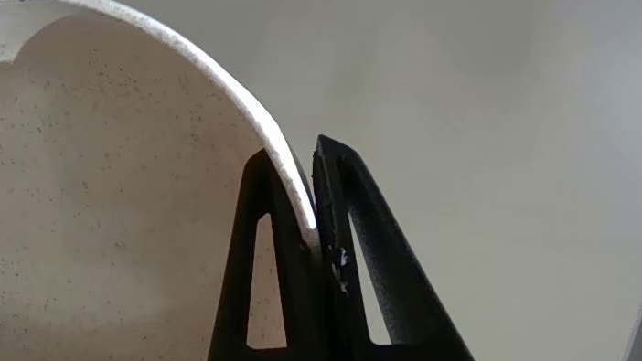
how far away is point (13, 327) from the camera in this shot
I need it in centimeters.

18.2

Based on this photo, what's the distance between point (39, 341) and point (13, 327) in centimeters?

1.0

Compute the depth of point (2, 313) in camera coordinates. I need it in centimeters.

18.2

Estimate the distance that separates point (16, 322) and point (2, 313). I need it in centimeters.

0.6

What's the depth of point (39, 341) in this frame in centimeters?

18.2

